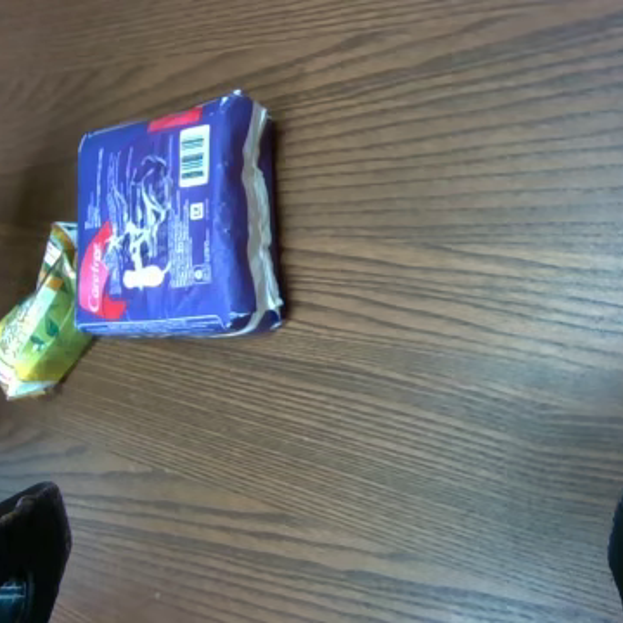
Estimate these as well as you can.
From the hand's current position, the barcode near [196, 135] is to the left.
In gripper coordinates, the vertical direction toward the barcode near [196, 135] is up.
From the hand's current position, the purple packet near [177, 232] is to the left.
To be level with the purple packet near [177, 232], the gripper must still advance 22.1 cm.
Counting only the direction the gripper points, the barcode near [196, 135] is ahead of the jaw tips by 24.2 cm.
